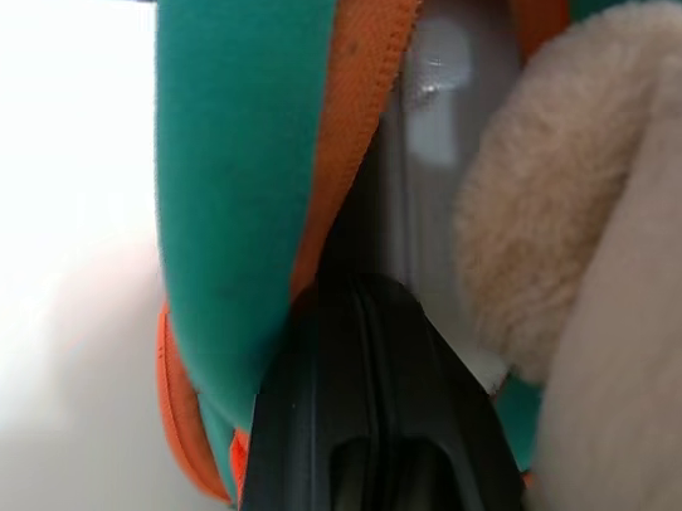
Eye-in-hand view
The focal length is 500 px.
> Relative to the camera, is point column 656, row 13 nearer than point column 386, row 217?
Yes.
> Relative to the camera, is the flat white hard-shell box at column 439, row 140 nearer than point column 185, row 118?
No.
> Estimate the distance between the camera and point column 549, row 235. Use mm. Tell me briefly.
Roughly 65 mm from the viewpoint.
> What is the distance between point column 185, row 118 and the flat white hard-shell box at column 439, row 140, measured point to point? Use mm. Tell me briefly.
approx 42 mm
> In this image, is point column 232, row 393 over 200 mm away from the camera?
No.
> distance from camera to point column 219, row 276? Use mm. Tell me briefly.
Around 67 mm.
> What's the depth of point column 191, row 22 in this frame? Use mm. Answer in a sentence.
Its depth is about 58 mm.
